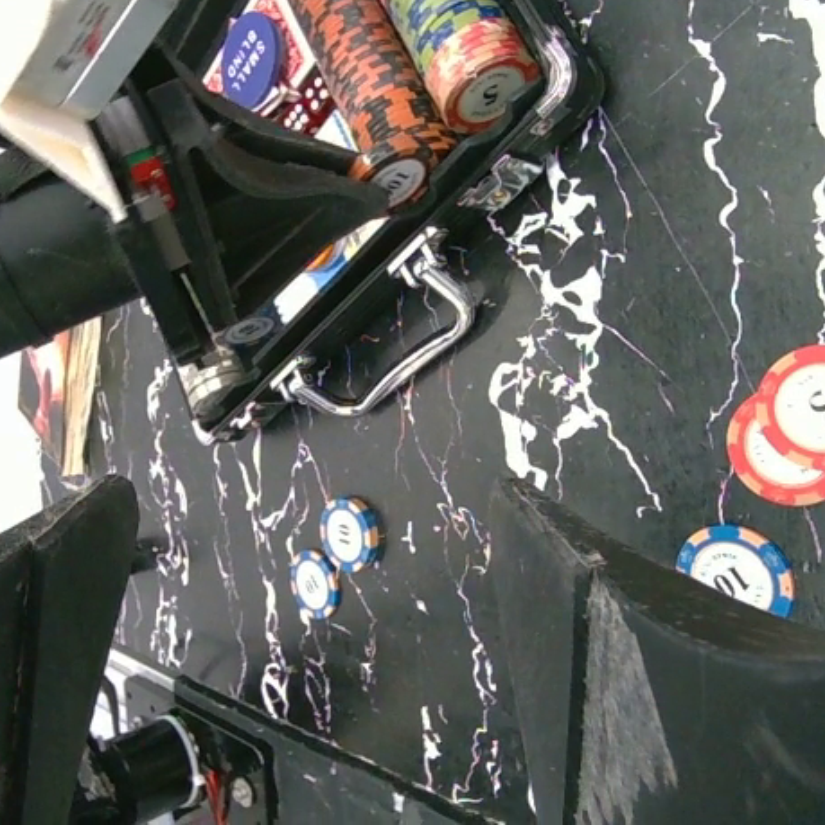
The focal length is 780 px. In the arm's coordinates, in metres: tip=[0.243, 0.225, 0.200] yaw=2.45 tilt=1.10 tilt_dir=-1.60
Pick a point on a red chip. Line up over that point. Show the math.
Red chip: pixel (788, 484)
Where the gripper would land: (728, 421)
Offset right in the image ≈ 0.020 m
Offset up in the image ≈ -0.020 m
Image right, in the arm's axes = (cos(yaw), sin(yaw)) = (cos(2.45), sin(2.45)) = (-0.770, 0.638)
Image up, in the arm's axes = (-sin(yaw), cos(yaw)) = (-0.638, -0.770)
Move = offset right × image right + offset up × image up = 0.020 × (-0.770, 0.638) + (-0.020) × (-0.638, -0.770) = (-0.003, 0.028) m
Goal = tip + move = (0.243, 0.225) + (-0.003, 0.028) = (0.240, 0.253) m
Length of the move = √((-0.003)² + 0.028²) = 0.028 m
Already lined up (within 0.02 m)? 0.028 ≥ 0.02, so no
